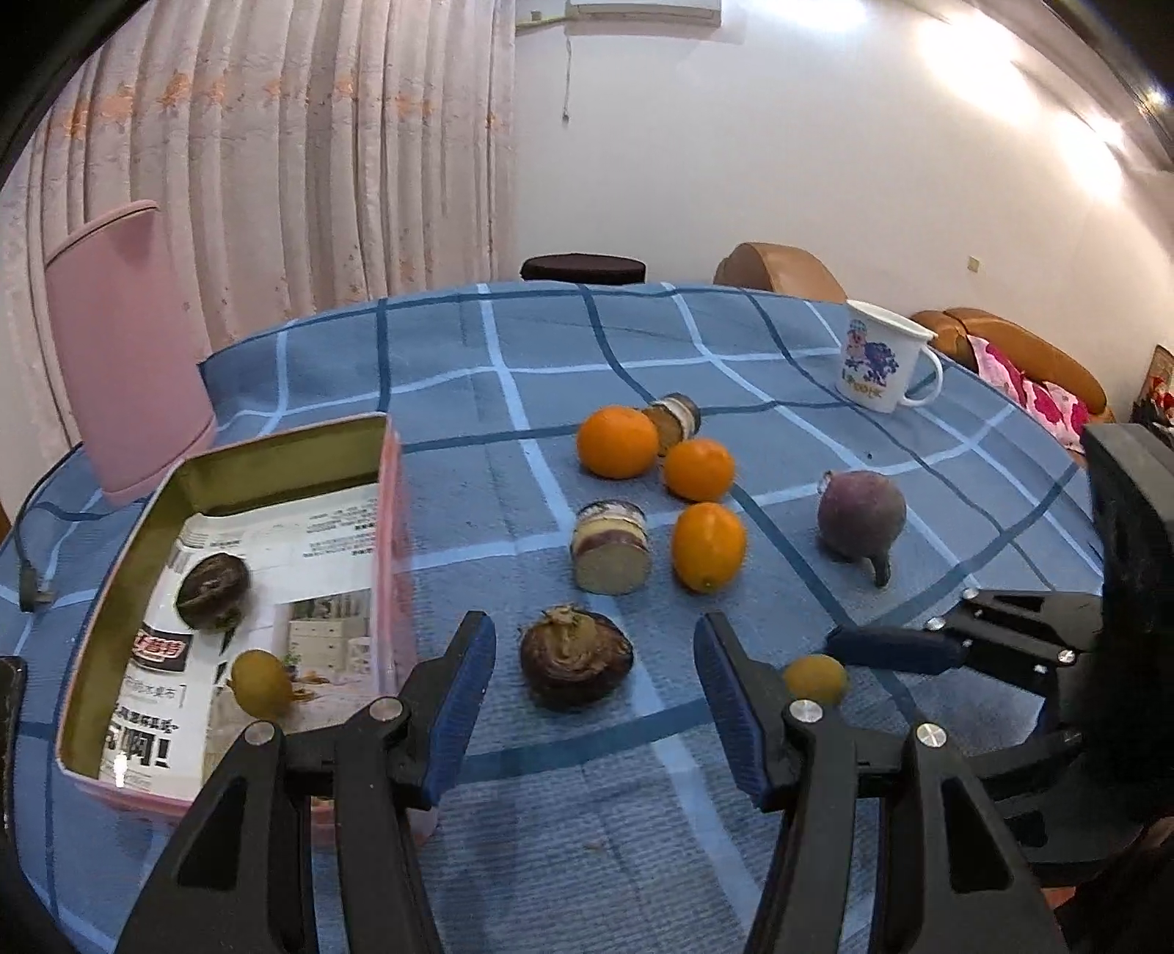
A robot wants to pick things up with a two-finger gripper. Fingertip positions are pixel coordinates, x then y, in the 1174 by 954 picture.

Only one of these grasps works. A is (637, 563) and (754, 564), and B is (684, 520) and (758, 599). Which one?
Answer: B

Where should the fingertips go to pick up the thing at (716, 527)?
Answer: [[669, 518], [746, 611]]

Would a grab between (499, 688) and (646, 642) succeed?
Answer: Yes

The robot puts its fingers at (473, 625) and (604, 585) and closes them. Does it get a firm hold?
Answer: No

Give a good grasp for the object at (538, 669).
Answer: [[490, 659], [660, 666]]

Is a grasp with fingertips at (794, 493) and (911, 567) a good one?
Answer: Yes

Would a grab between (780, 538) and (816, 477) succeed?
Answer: No

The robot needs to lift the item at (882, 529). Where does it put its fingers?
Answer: [[795, 498], [913, 558]]

